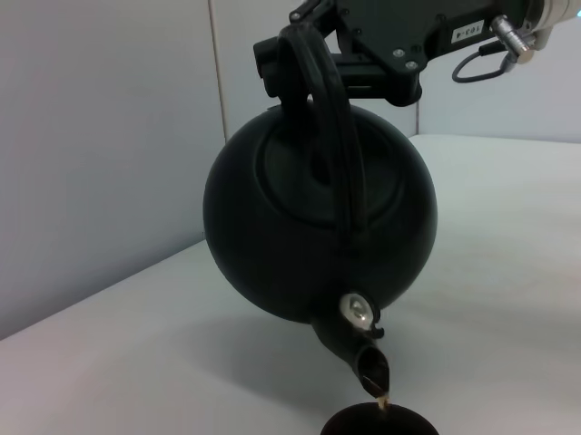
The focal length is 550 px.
**Answer this for the image: the handle at pixel (331, 126) closer to the camera than the spot at pixel (443, 133)? Answer yes or no.**
Yes.

**What's the range from the camera to the spot at pixel (58, 117) (centimetres)?**
About 40.6 cm.

**Quick one: depth of the spot at pixel (106, 55) (centimetres)?**
About 42.4 cm.

**Tell me how far into the scene the spot at pixel (442, 99) sits, measured from the camera. Measure in centimetres.**
About 80.1 cm.

**Range to the spot at pixel (407, 178) (centimetres)?**
About 26.4 cm.

**Roughly how far is the handle at pixel (331, 126) from the spot at pixel (443, 133) in the actual scene (centimetres)?**
About 63.7 cm.

**Measure the straight-line distance from the spot at pixel (186, 329) to the spot at pixel (123, 330). Measure in centimetres.**
About 4.6 cm.

**Determine whether the spot at pixel (123, 330) is located at a distance greater than 20 cm from the camera. Answer yes or no.**
Yes.

